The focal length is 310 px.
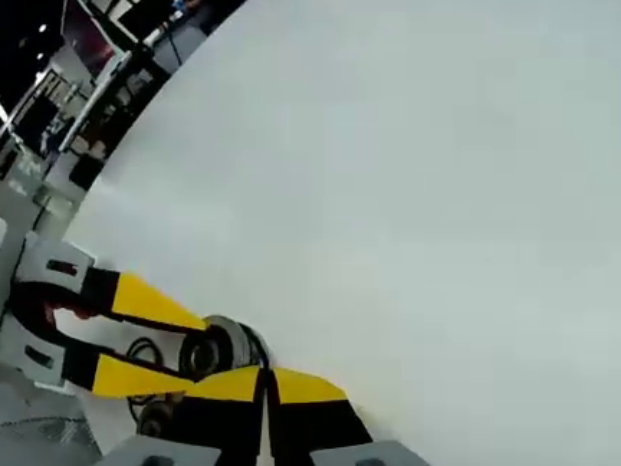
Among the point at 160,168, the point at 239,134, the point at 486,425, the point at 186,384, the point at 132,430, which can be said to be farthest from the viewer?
the point at 160,168

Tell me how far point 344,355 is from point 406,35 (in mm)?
232

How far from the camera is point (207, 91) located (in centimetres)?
35.7

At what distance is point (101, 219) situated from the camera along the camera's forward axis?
13.63 inches

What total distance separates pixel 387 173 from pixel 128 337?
209 mm

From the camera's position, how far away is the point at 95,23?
1.291ft

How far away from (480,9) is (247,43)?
340 mm

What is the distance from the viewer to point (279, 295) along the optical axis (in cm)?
14.5

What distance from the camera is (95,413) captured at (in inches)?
6.54

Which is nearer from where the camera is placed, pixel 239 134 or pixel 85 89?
pixel 239 134

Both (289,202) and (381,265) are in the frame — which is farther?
(289,202)

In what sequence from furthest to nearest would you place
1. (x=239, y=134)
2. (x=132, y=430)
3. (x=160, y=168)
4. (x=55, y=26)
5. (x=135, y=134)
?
1. (x=55, y=26)
2. (x=135, y=134)
3. (x=160, y=168)
4. (x=239, y=134)
5. (x=132, y=430)

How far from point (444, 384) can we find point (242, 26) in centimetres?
62.2

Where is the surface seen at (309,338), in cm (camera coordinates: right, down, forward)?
(0.1, 4.6, 12.6)

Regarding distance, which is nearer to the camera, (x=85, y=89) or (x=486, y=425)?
(x=486, y=425)

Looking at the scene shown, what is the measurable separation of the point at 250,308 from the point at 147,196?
0.213 metres

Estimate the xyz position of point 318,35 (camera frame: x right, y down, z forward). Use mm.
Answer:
(15, -210, 276)

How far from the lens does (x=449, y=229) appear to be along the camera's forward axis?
119mm

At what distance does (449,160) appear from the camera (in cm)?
13.3

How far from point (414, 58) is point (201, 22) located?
6.508 ft

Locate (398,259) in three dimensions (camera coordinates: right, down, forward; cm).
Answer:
(3.7, 1.1, 12.4)

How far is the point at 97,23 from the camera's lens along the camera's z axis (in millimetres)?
395

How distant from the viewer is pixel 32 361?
93 millimetres
